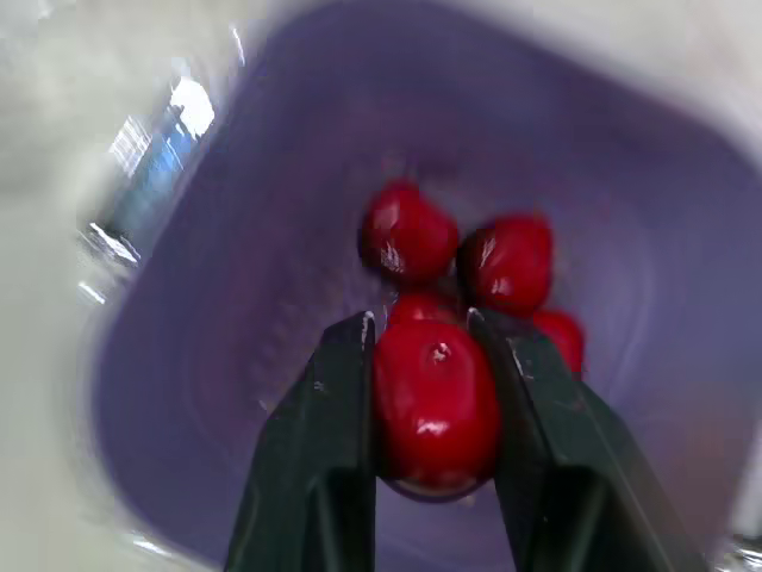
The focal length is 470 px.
Would the lens need a longer focus distance for the others than for the single cherry seen at column 435, row 404? Yes.
If this were one lens of a stereo pair, which would show the smaller disparity between left and right images: the others or the single cherry seen at column 435, row 404? The others.
With pixel rows counted downward from the top edge, which has the larger row number, the others or the single cherry seen at column 435, row 404? The single cherry.
A curtain is lowered over the photo from its top edge. Which of the single cherry seen at column 435, row 404 or the others gets covered first? The others.
